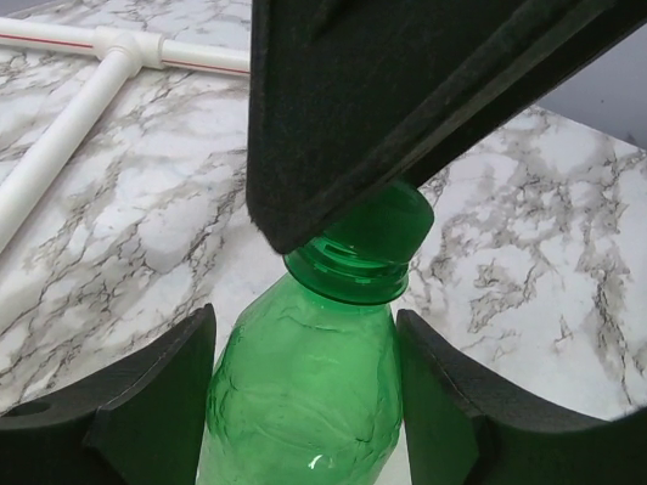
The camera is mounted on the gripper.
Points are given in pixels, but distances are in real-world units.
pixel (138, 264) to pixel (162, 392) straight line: 25.1 cm
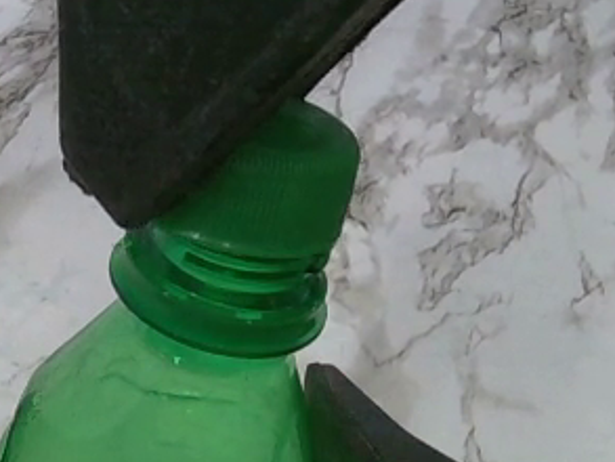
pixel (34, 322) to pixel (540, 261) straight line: 20.5 cm
